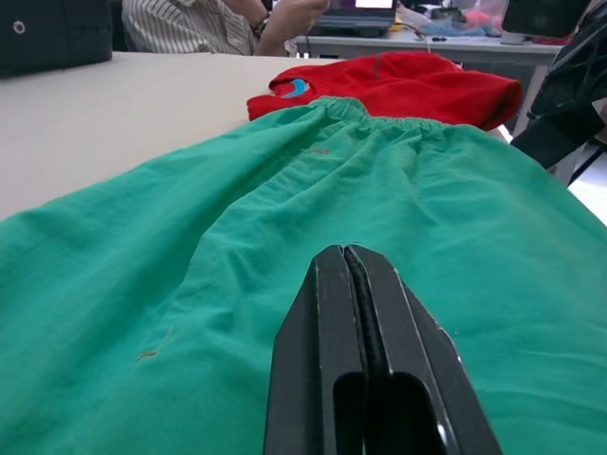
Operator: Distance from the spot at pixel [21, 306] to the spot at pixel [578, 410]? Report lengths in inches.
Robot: My estimate is 6.4 inches.
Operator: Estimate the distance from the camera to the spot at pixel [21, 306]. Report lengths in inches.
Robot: The depth is 4.6 inches.
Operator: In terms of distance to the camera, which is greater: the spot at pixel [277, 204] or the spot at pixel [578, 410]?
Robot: That's the spot at pixel [277, 204].
